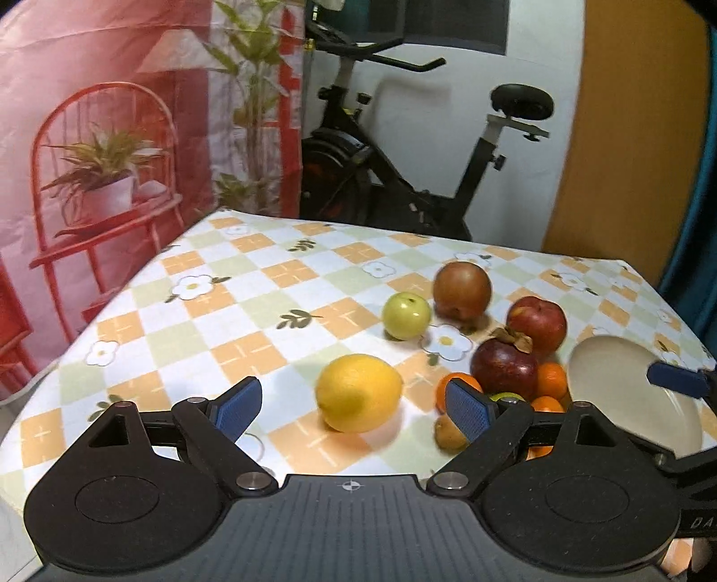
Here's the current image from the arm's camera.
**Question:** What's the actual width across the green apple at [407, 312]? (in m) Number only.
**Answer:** 0.04

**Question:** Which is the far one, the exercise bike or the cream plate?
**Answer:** exercise bike

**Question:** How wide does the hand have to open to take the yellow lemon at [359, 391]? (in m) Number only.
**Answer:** 0.06

